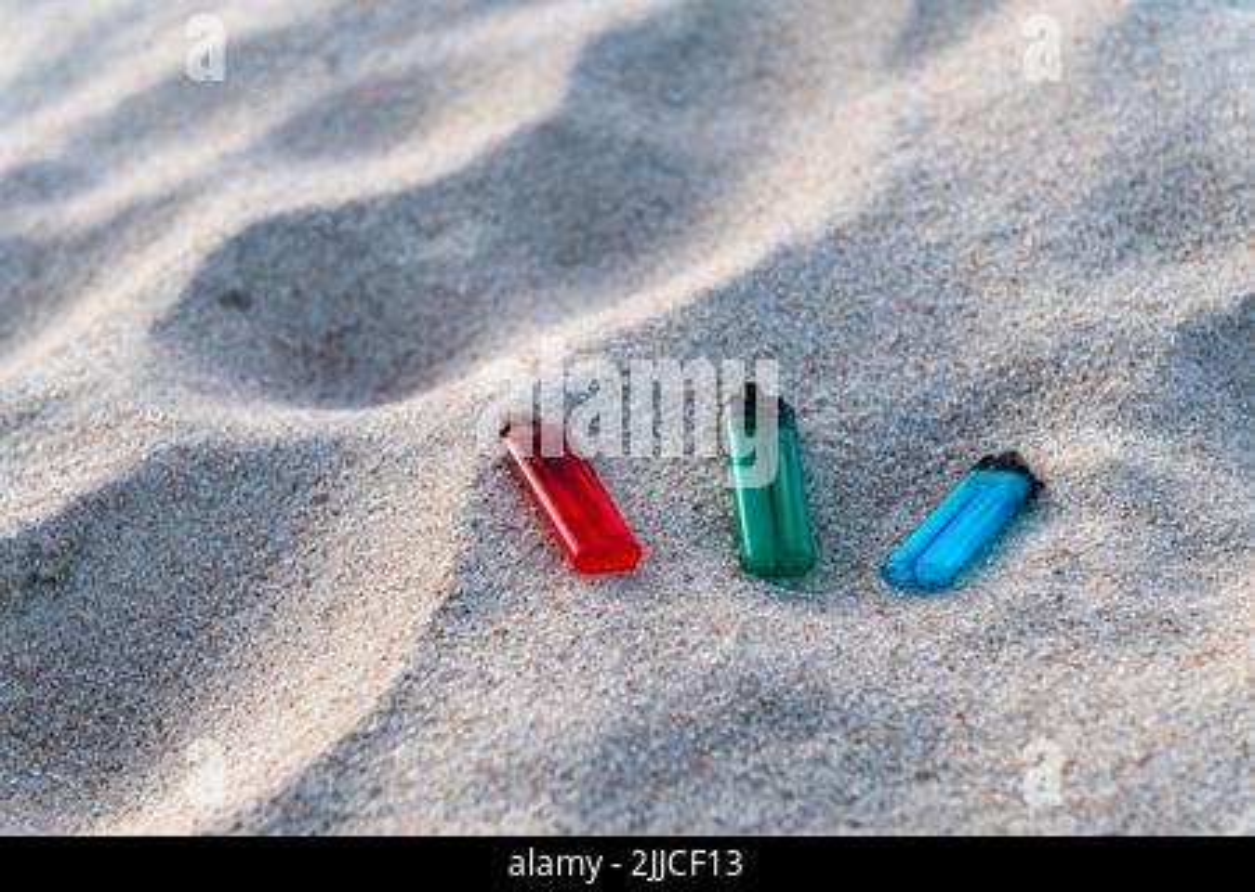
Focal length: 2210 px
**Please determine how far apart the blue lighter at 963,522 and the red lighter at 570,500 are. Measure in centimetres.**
approx 12.7 centimetres

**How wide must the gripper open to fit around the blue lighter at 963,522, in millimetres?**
Best guess: 20 millimetres.

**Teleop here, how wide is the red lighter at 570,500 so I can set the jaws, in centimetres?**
The red lighter at 570,500: about 2.1 centimetres.

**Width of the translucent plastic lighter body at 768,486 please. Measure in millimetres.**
It's about 24 millimetres across.

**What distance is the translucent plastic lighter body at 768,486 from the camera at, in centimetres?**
The translucent plastic lighter body at 768,486 sits about 72.3 centimetres away.

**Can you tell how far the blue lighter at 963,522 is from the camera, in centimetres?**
71.3 centimetres from the camera.

